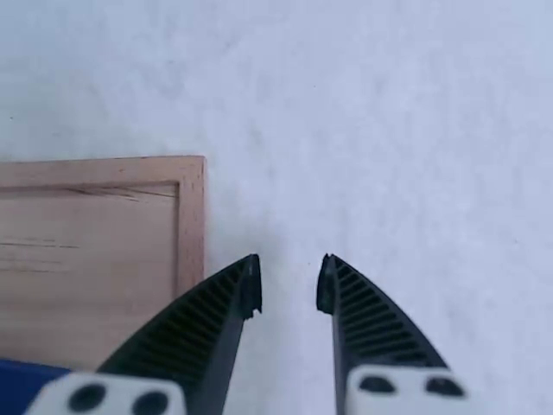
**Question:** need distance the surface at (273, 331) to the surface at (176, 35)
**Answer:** 12.3cm

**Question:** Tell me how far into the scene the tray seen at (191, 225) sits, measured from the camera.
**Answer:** 14.6cm

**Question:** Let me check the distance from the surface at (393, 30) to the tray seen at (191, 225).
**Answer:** 11.2cm

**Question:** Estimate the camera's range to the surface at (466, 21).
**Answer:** 15.9cm

